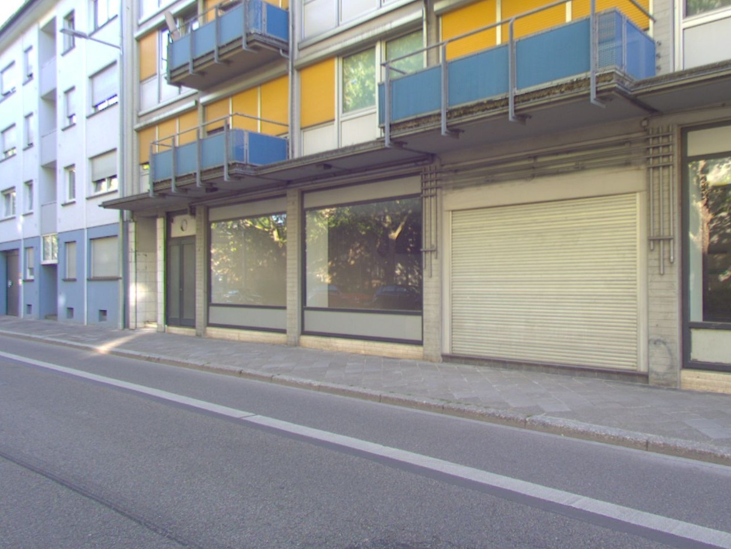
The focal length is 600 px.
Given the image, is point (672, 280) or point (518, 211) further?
point (518, 211)

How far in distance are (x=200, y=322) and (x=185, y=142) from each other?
4881mm

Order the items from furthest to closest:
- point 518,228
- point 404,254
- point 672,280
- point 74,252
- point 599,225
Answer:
point 74,252
point 404,254
point 518,228
point 599,225
point 672,280

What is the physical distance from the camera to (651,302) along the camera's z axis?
7.76 meters

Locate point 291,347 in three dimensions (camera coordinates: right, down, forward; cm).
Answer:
(-159, 155, 1332)

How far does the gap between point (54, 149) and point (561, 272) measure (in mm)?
22290

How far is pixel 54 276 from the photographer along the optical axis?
85.9 feet

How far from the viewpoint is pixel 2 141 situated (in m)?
30.0

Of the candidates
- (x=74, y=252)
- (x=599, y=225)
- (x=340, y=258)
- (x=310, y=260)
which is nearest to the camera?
(x=599, y=225)

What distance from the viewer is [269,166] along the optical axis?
40.7ft

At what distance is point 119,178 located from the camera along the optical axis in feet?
75.3

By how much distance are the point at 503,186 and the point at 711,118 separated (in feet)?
10.3

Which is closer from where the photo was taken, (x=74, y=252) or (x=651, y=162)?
(x=651, y=162)

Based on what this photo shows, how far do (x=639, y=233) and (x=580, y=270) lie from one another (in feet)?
3.28

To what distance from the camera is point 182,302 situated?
56.1 feet

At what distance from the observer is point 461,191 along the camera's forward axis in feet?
33.2

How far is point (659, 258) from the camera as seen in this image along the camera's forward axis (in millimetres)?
7644

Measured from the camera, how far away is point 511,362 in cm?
937

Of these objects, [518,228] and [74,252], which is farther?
[74,252]

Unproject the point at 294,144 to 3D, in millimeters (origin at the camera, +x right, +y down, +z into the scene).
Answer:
(-1543, -2785, 13313)

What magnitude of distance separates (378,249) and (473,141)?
37.1ft

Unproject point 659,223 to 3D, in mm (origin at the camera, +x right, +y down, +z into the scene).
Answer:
(3911, -650, 7674)

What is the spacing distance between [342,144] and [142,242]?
9.50 metres
